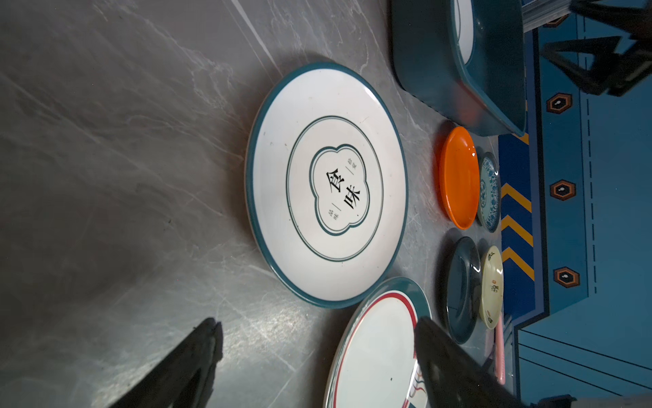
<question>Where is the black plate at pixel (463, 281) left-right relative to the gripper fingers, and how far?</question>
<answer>right by 24.8 cm</answer>
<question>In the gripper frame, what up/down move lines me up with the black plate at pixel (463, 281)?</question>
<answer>down by 19.9 cm</answer>
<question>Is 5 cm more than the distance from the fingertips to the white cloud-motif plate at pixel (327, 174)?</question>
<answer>no</answer>
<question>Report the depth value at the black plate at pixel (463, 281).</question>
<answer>38.5 cm</answer>
